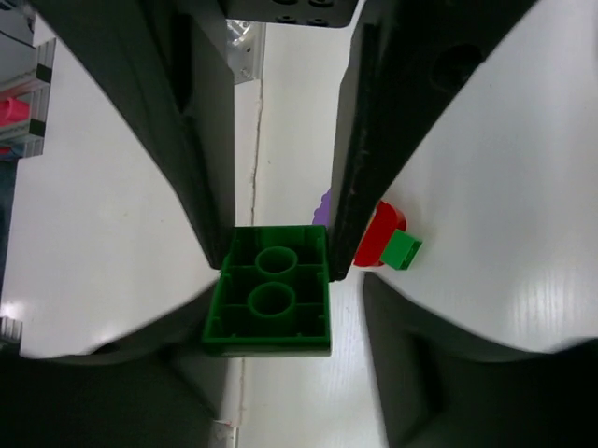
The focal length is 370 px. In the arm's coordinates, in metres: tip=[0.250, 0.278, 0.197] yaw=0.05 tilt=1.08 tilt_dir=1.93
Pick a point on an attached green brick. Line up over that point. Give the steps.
Attached green brick: at (271, 305)
Where the gripper would land: (415, 280)
Error right in the image ~ 0.014 m (measured in the arm's xy plane; from this camera angle, the point appears left of the landing spot)
Error up in the image ~ -0.007 m
Image right, in the arm's axes = (cos(yaw), sin(yaw)) = (cos(0.05), sin(0.05)) = (0.999, 0.050)
Image up, in the arm's axes = (-sin(yaw), cos(yaw)) = (-0.050, 0.999)
Move = error right * image right + error up * image up = 0.014 * (0.999, 0.050) + (-0.007) * (-0.050, 0.999) = (0.014, -0.006) m
New position = tip + move = (0.250, 0.278) + (0.014, -0.006) = (0.264, 0.272) m
Length of the move = sqrt(0.014**2 + (-0.006)**2) = 0.015 m
Lined up to begin with (within 0.02 m)? 0.015 < 0.02, so yes
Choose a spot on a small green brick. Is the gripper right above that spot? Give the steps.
Small green brick: at (402, 249)
Where the gripper would land: (415, 280)
Error right in the image ~ -0.004 m
Error up in the image ~ 0.026 m
Image right, in the arm's axes = (cos(yaw), sin(yaw)) = (cos(0.05), sin(0.05)) = (0.999, 0.050)
Image up, in the arm's axes = (-sin(yaw), cos(yaw)) = (-0.050, 0.999)
Move = error right * image right + error up * image up = -0.004 * (0.999, 0.050) + 0.026 * (-0.050, 0.999) = (-0.005, 0.026) m
New position = tip + move = (0.250, 0.278) + (-0.005, 0.026) = (0.245, 0.304) m
Length of the move = sqrt((-0.005)**2 + 0.026**2) = 0.026 m
Lined up (within 0.02 m)? 0.026 >= 0.02, so no
